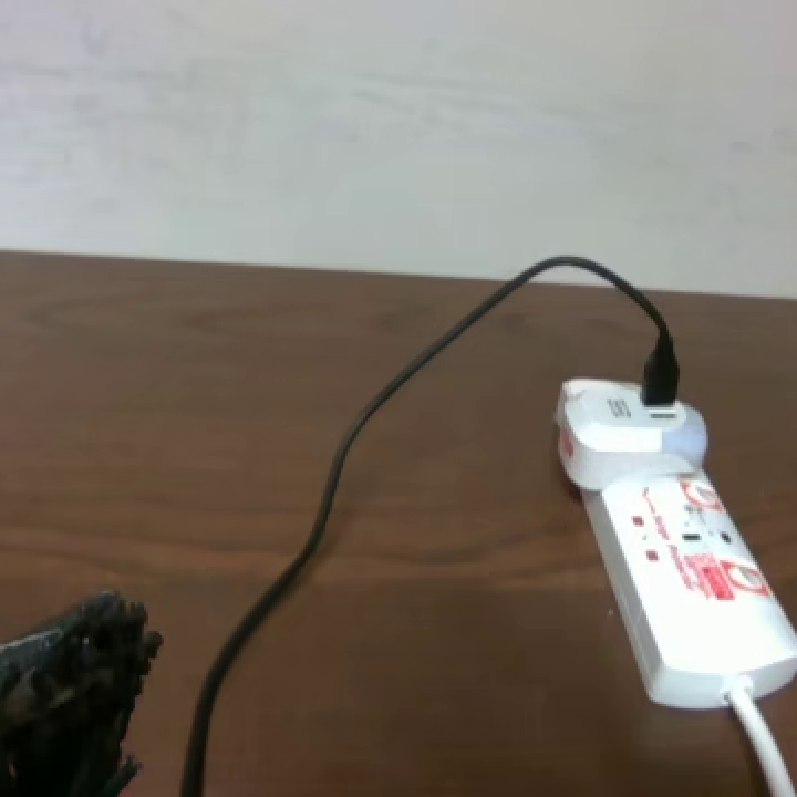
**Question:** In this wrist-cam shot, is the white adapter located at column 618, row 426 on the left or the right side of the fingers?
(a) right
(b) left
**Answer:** (a) right

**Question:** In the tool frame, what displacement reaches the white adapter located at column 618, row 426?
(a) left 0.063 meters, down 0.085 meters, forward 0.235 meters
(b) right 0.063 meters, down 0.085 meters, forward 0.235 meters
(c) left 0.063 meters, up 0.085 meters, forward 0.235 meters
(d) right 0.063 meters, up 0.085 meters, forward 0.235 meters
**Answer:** (b) right 0.063 meters, down 0.085 meters, forward 0.235 meters

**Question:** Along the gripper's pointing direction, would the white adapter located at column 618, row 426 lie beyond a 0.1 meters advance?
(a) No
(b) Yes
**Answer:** (b) Yes

